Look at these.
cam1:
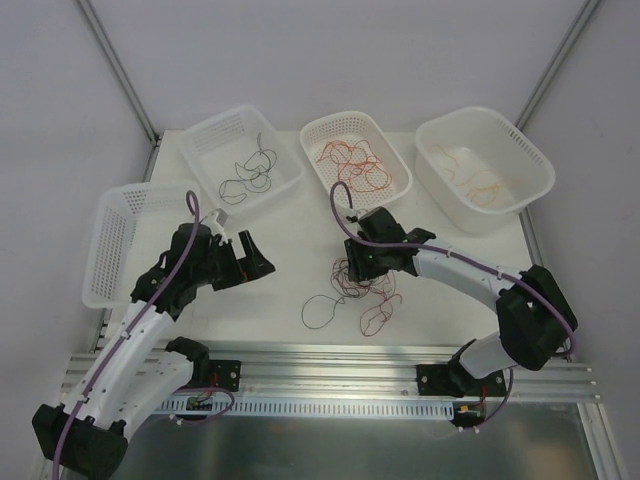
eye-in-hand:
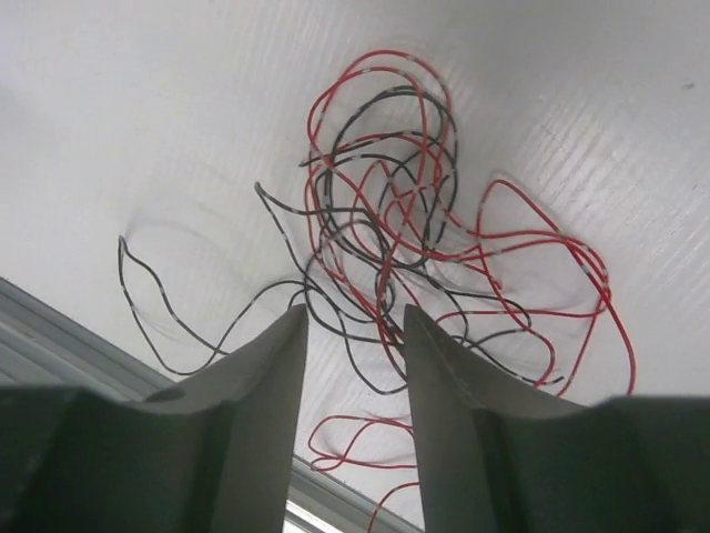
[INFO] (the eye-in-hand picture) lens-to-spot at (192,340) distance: 255 mm
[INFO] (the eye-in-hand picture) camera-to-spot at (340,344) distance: 228 mm
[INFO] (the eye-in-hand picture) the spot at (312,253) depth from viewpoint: 212 mm
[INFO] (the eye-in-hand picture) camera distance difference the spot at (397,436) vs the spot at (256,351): 137 mm
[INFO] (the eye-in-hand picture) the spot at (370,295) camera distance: 212 mm
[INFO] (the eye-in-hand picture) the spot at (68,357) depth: 292 mm
